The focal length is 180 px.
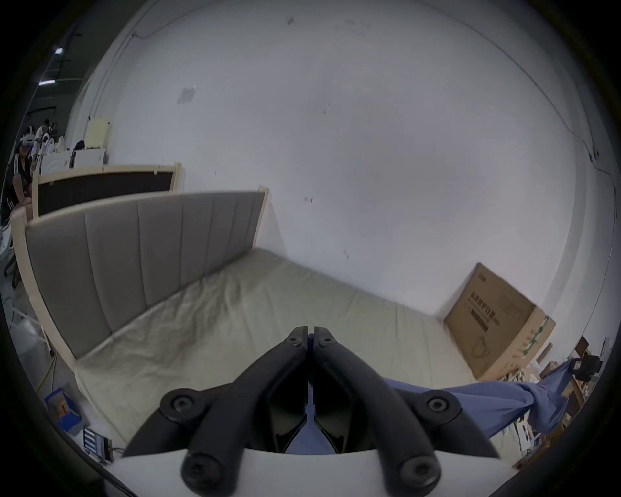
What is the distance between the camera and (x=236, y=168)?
3.599ft

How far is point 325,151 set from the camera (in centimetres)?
96.3

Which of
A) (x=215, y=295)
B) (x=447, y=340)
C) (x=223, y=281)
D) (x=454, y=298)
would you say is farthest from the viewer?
(x=454, y=298)

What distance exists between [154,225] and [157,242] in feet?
0.19

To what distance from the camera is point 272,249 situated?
3.916 ft

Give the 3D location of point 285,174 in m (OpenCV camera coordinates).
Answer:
(-0.152, -0.451, 1.047)

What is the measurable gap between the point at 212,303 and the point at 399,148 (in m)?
1.19

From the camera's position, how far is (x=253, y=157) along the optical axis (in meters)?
1.05

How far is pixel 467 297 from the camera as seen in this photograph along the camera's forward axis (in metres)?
0.93

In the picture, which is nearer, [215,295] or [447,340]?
[215,295]

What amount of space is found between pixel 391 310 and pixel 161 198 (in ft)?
3.92

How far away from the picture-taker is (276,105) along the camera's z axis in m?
0.93

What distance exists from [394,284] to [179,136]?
6.708 feet

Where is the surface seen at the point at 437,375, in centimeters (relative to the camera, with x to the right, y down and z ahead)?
(55.7, 55.6, 55.2)

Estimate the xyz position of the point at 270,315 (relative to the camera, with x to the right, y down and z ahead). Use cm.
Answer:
(-15.1, 25.0, 65.6)

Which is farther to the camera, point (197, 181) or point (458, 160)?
point (197, 181)

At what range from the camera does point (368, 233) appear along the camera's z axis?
1.04 m

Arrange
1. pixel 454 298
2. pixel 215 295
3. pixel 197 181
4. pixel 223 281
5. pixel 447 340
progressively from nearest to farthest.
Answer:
pixel 215 295 → pixel 223 281 → pixel 447 340 → pixel 454 298 → pixel 197 181

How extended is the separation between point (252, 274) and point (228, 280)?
0.14m

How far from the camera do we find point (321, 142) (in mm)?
952

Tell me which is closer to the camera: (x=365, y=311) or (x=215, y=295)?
(x=215, y=295)

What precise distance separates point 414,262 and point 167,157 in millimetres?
2154

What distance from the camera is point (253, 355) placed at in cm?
46.7
